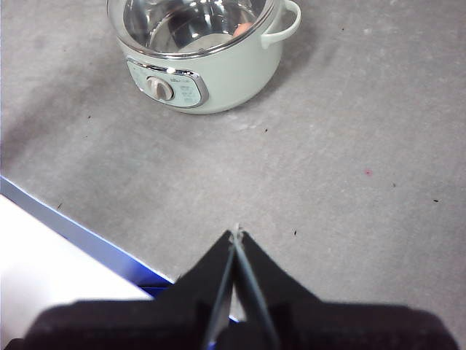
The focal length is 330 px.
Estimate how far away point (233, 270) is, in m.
0.12
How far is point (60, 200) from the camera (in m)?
0.49
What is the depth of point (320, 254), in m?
0.41
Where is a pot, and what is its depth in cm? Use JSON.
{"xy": [201, 56], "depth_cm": 40.3}
